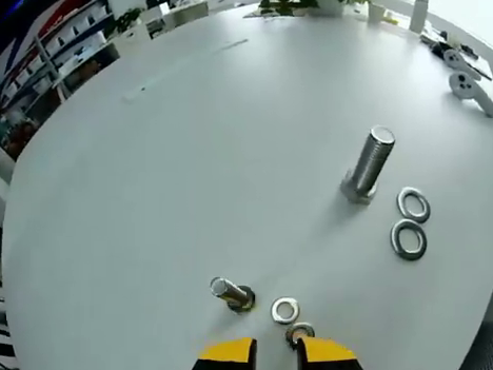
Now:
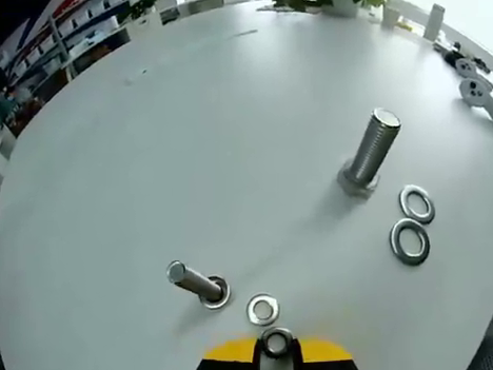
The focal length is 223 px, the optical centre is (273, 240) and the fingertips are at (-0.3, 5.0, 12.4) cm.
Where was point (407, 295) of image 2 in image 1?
[408, 288]
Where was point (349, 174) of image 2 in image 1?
[351, 184]
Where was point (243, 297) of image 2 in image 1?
[267, 300]
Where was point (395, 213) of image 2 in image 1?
[394, 215]
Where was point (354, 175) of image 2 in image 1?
[355, 185]
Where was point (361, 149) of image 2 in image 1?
[361, 161]
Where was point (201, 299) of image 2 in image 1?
[229, 305]
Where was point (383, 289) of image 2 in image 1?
[387, 284]
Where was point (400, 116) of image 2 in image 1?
[394, 124]
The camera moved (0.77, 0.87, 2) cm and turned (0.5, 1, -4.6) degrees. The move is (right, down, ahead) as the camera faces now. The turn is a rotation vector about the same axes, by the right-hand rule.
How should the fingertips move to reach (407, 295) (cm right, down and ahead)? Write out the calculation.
In image 1: (408, 288)
Lens distortion: too large to triangulate
Depth by eye ≈ 13.1 cm
Right of the camera ≈ 9.2 cm
Down from the camera ≈ 3.8 cm
Offset = (right, down, depth) − fingertips = (9.2, 3.8, 13.1) − (-0.3, 5.0, 12.4) = (9.5, -1.2, 0.7) cm
If I closed now, would that point be between the fingertips? no
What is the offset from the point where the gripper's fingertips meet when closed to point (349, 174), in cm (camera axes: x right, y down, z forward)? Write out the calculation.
In image 1: (351, 184)
Lens distortion: small
Corrected for the turn = (351, 184) rotated by (-0.5, -1, 4.6) degrees = (351, 193)
Disparity in y = 193 − 174 = 19 px
Pixels from centre = 193 − 240 = -47 px
Depth = (focal length × move down − pixels from centre × move ahead) / disparity = (223 × 0.87 − (-47) × 2) / 19 = (194.01 − (-94)) / 19 = 288.01 / 19 = 15.2 cm
Right of the camera ≈ 5.5 cm
Down from the camera ≈ -4.8 cm
Offset = (right, down, depth) − fingertips = (5.5, -4.8, 15.2) − (-0.3, 5.0, 12.4) = (5.8, -9.8, 2.8) cm
If I closed now, would that point be between the fingertips? no
